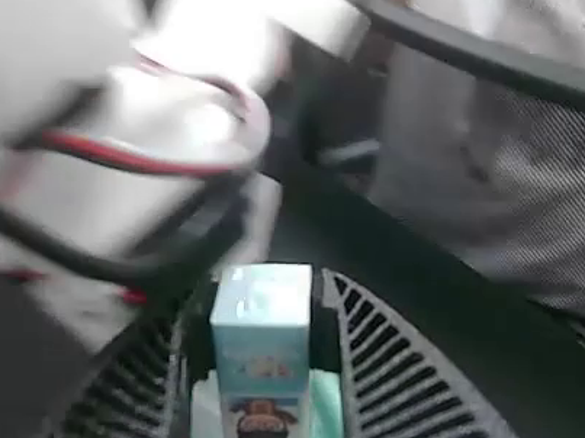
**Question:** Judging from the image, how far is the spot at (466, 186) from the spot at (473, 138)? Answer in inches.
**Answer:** 2.0 inches

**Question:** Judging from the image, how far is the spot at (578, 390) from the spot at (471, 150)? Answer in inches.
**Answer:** 8.9 inches

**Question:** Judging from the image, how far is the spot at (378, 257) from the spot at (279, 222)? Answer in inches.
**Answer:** 3.5 inches

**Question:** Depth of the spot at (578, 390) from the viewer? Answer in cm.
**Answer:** 44.5 centimeters

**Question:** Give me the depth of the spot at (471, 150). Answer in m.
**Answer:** 0.580 meters

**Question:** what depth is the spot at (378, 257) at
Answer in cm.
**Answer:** 54.0 centimeters

